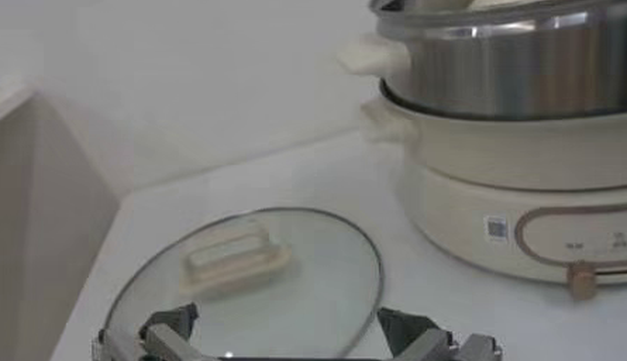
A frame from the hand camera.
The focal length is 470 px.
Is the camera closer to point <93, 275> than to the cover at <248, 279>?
no
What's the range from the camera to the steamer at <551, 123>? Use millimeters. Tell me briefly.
The steamer at <551, 123> has a depth from the camera of 300 mm.
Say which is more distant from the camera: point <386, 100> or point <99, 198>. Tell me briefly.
Between point <386, 100> and point <99, 198>, the more distant from the lens is point <99, 198>.
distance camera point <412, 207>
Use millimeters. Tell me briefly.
Looking through the camera, point <412, 207> is about 460 mm away.
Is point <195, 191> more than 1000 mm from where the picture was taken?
no
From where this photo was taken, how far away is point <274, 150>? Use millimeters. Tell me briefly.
The distance from the camera to point <274, 150> is 731 mm.
